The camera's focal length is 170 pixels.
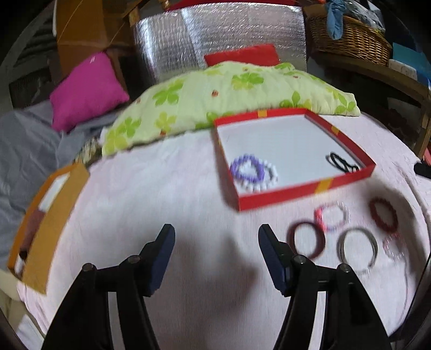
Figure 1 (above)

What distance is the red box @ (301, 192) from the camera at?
20.0 cm
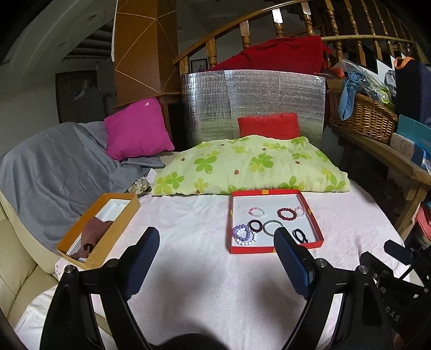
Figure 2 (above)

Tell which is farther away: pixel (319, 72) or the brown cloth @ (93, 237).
pixel (319, 72)
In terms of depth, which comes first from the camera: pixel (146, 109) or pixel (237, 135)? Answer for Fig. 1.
pixel (237, 135)
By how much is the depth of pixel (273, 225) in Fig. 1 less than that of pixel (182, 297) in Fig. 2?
12.0 cm
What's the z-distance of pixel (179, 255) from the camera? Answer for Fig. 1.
18.3 cm
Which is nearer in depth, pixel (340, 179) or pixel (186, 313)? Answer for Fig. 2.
pixel (186, 313)
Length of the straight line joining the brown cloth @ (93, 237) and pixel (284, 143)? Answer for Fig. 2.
98.8 cm
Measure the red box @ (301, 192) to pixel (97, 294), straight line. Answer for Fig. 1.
23.1 cm
